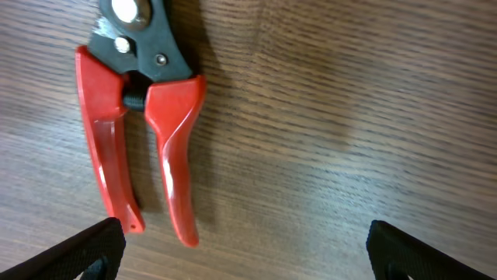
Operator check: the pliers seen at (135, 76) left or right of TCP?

left

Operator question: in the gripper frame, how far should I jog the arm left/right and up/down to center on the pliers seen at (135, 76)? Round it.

left 0.05 m; up 0.05 m

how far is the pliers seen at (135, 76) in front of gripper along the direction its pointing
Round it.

0.03 m

